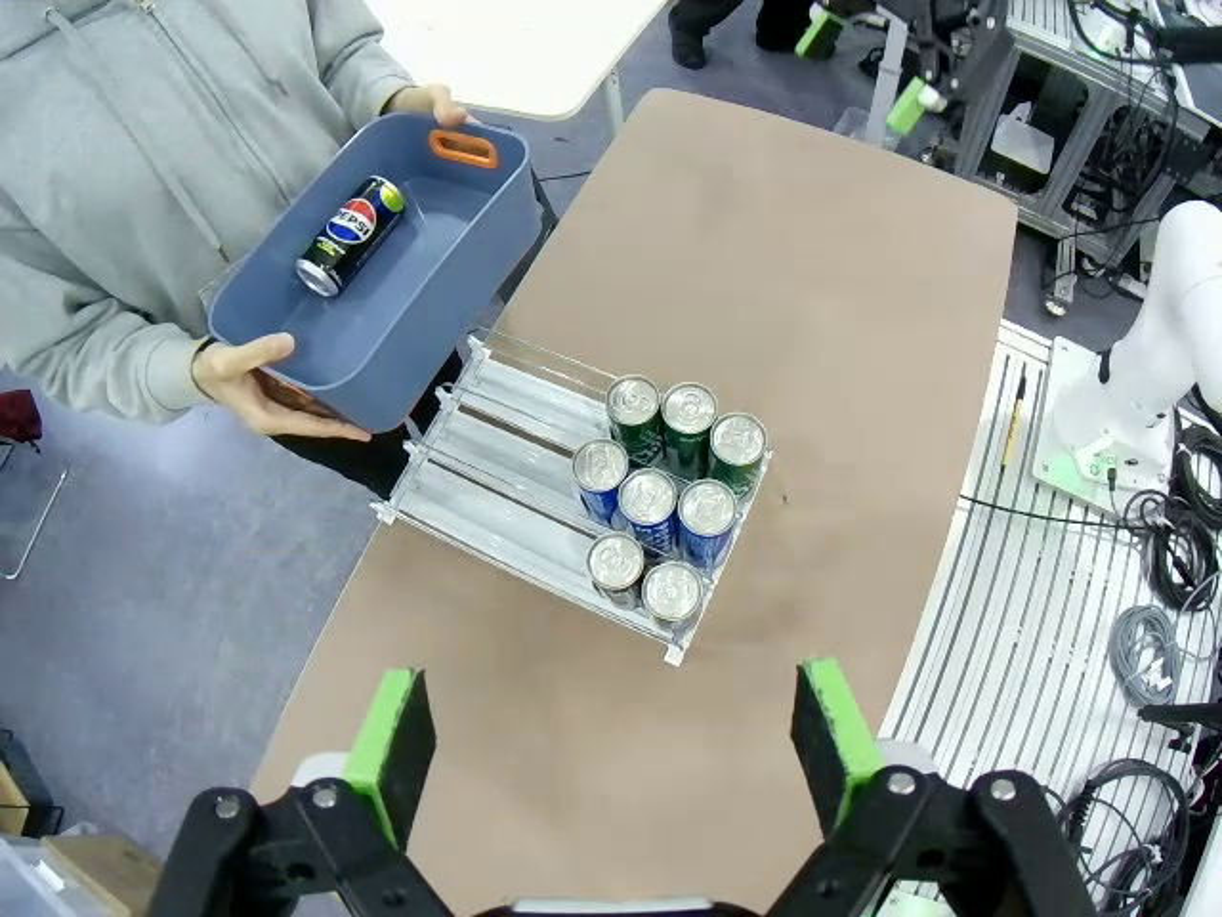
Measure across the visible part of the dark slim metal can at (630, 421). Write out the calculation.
Actual span ≈ 4.6 cm
Edges: (609, 423), (658, 419)
Span in pixels = √((658 − 609)² + (423 − 419)²) = 49 px
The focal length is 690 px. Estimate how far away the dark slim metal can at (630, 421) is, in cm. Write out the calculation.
Depth = focal length × actual span / span in pixels = 690 × 4.6 / 49 = 64.8 cm
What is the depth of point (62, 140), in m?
0.391
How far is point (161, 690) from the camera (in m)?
1.608
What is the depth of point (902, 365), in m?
0.773
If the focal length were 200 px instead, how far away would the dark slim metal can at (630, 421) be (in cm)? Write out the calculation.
Depth = focal length × actual span / span in pixels = 200 × 4.6 / 49 = 18.8 cm
